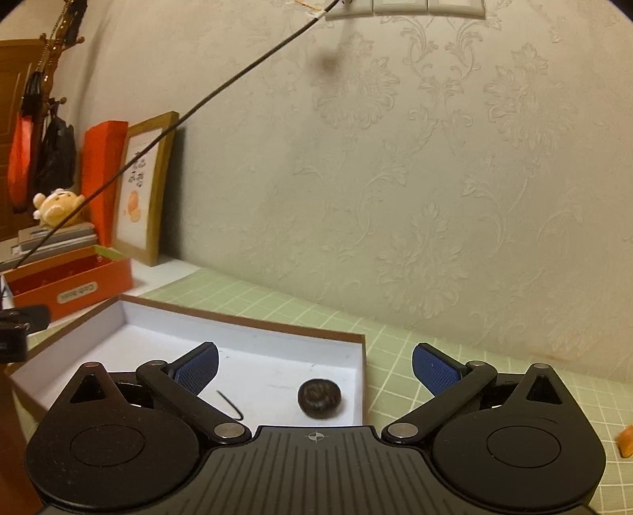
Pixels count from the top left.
Q: Tell me how wide the dark round fruit is.
A: The physical width of the dark round fruit comes out to 1.5 inches.
